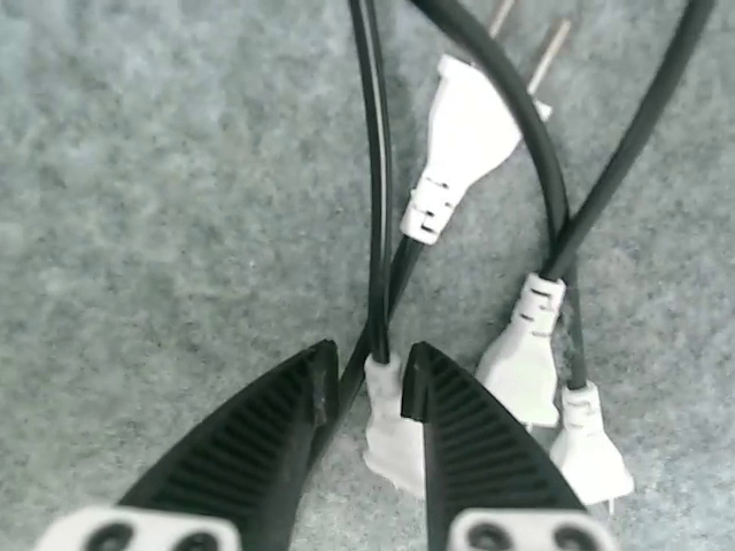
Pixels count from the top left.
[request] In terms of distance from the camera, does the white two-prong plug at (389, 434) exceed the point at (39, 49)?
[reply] Yes.
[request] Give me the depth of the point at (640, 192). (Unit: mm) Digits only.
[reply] 142
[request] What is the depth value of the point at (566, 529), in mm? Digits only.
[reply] 75
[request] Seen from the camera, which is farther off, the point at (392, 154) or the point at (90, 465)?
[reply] point at (90, 465)
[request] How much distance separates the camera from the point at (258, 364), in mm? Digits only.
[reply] 145
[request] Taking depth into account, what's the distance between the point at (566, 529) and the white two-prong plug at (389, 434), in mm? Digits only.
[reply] 73
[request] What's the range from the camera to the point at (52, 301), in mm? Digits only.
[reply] 129
